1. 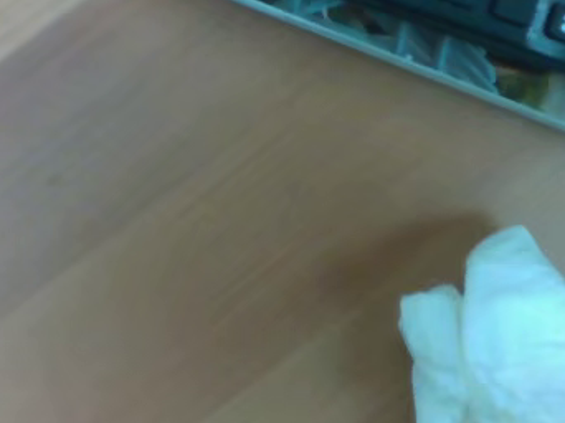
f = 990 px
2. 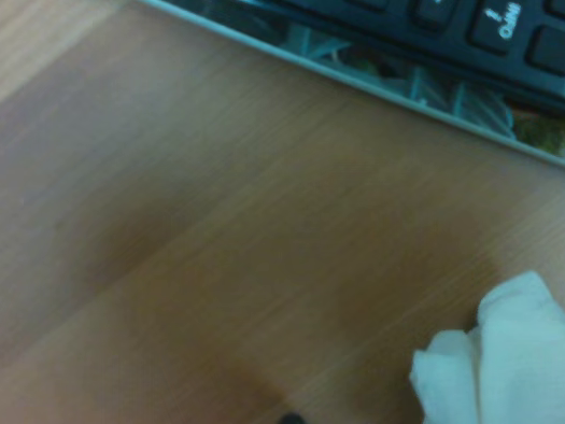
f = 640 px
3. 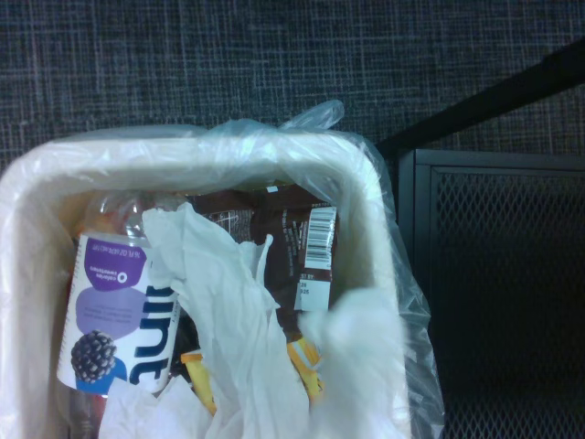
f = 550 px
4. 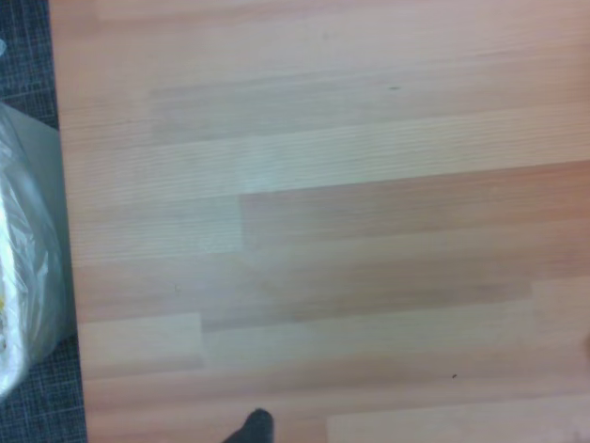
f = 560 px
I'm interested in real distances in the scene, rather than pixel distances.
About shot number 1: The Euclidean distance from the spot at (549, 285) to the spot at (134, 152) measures 9.6 centimeters.
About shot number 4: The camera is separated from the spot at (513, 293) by 40.3 centimeters.
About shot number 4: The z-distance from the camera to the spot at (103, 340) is 40.4 centimeters.
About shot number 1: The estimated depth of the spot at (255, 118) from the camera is 22.7 centimeters.
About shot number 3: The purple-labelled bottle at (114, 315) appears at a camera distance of 34.3 centimeters.
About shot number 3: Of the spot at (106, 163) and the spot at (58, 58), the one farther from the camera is the spot at (58, 58).
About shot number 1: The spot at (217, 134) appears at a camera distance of 22.6 centimeters.
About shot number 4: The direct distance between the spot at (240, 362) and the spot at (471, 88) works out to 25.6 centimeters.
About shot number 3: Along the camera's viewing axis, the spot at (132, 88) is 54.7 centimeters out.
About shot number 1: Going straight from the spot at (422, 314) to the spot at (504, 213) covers 4.0 centimeters.
